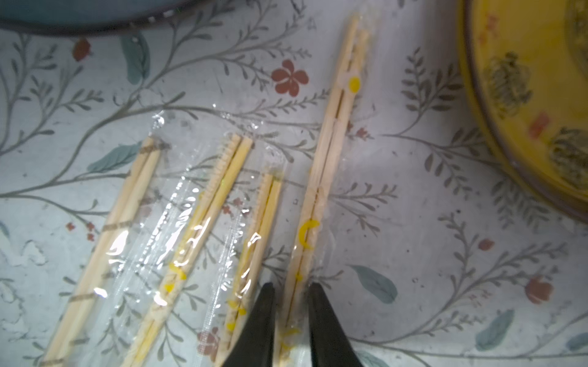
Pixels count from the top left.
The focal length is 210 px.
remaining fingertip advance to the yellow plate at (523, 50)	3.2 centimeters
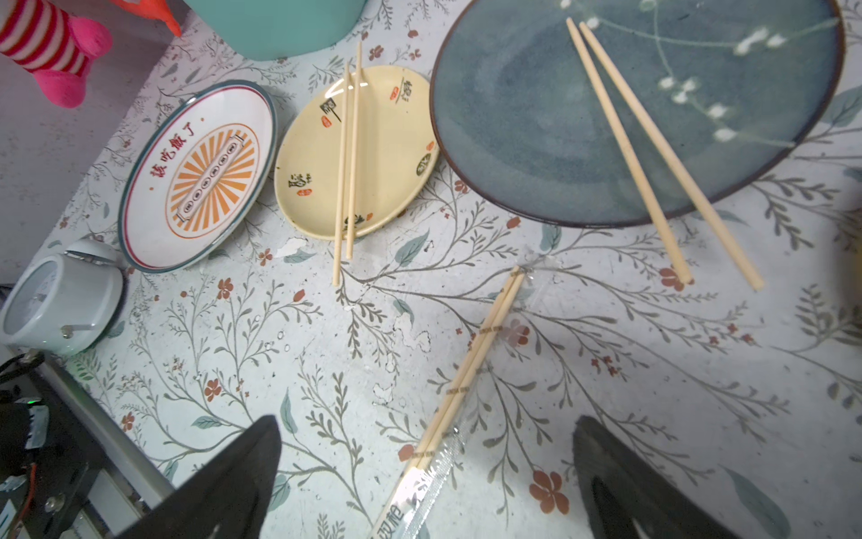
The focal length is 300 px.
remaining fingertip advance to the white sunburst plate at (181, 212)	23.5 centimeters
